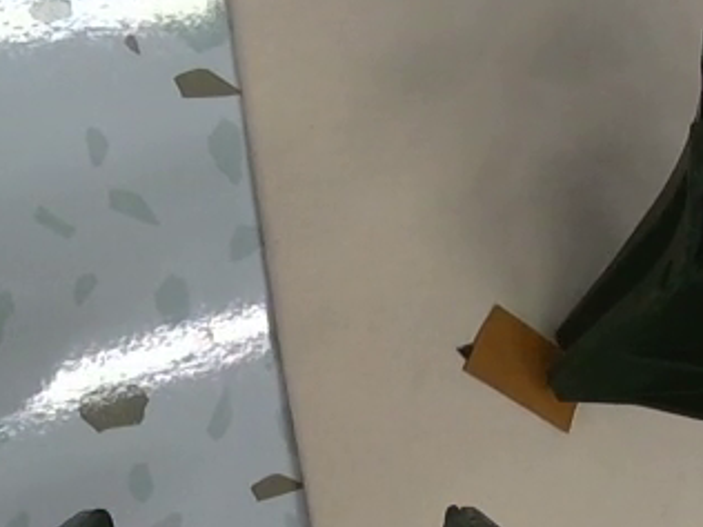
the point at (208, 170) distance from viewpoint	240 millimeters
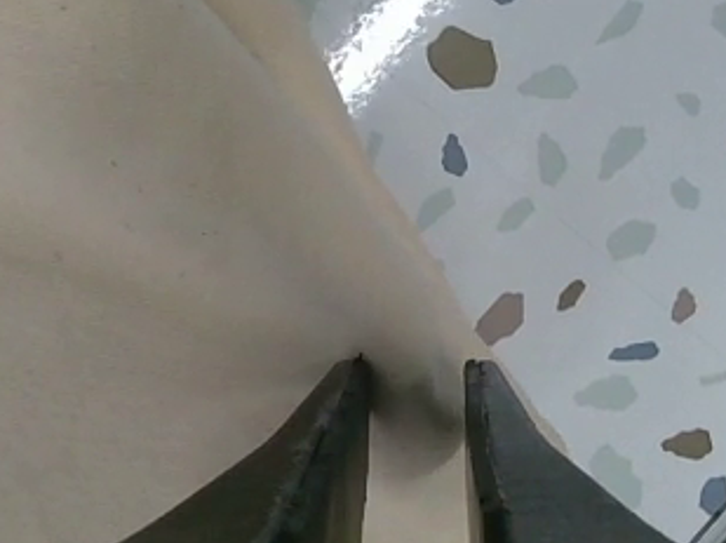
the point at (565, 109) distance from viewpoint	232 millimeters
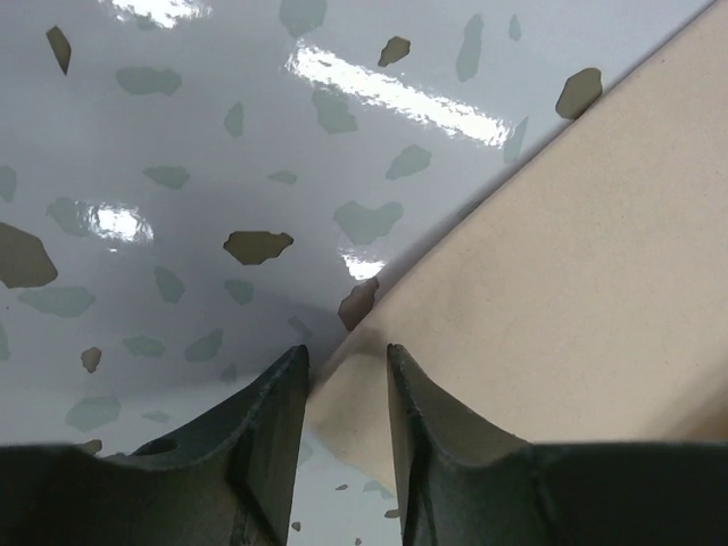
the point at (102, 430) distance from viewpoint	139 millimeters
